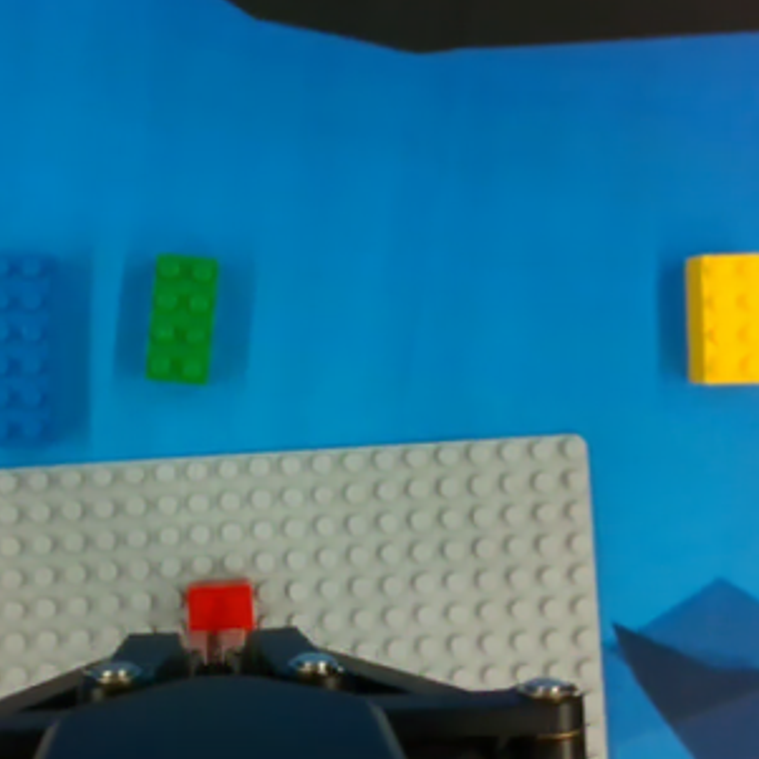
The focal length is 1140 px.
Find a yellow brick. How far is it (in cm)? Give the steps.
Location: (730, 316)
Edge pixels: (726, 255), (730, 383)
Apparent size = sqrt((730 - 726)**2 + (383 - 255)**2) = 128 px
Physical size ~ 3.2 cm
Depth = focal length * physical size / apparent size = 1140 * 3.2 / 128 = 28.5 cm
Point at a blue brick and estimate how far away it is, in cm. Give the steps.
Location: (18, 273)
Edge pixels: (18, 255), (18, 445)
Apparent size = 445 - 255 = 190 px
Physical size ~ 4.8 cm
Depth = focal length * physical size / apparent size = 1140 * 4.8 / 190 = 28.8 cm
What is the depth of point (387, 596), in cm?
28.9
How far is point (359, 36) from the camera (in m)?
0.292
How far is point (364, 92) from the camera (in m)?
0.292
